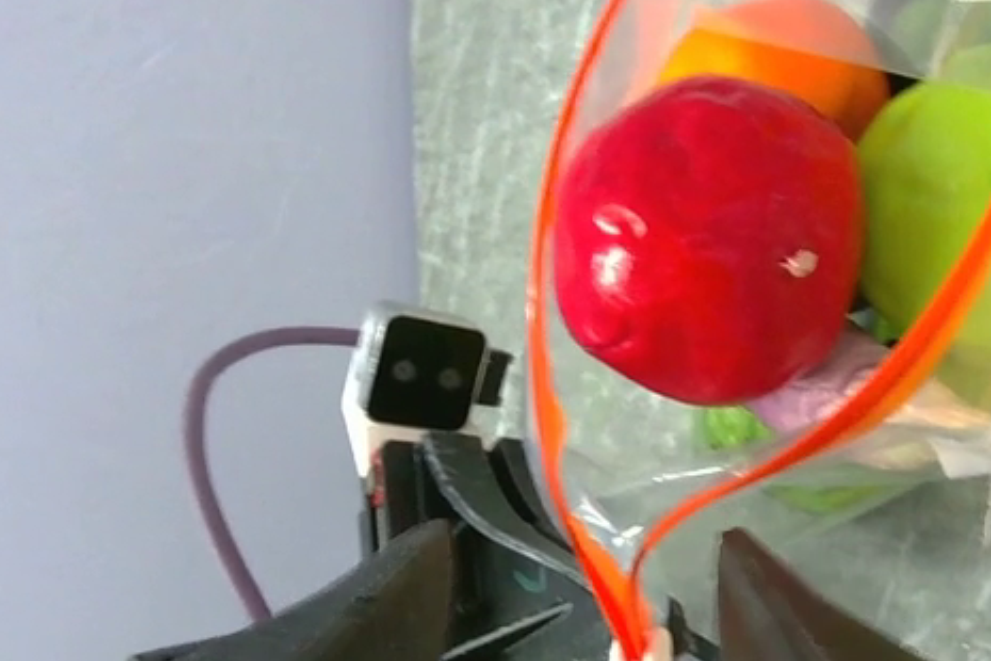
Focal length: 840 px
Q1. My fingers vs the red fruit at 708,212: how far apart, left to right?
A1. Approximately 25 mm to the right.

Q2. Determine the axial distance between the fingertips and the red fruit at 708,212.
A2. Around 62 mm to go.

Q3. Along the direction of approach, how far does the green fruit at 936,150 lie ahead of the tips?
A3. Looks like 85 mm.

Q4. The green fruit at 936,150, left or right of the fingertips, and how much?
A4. From here, 76 mm to the right.

